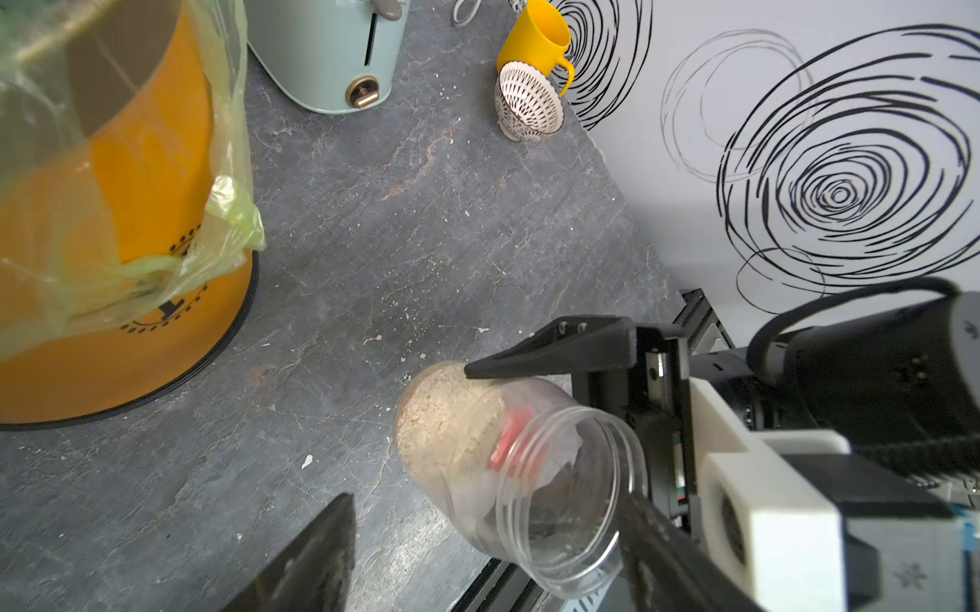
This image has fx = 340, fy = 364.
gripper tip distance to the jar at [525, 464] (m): 0.036
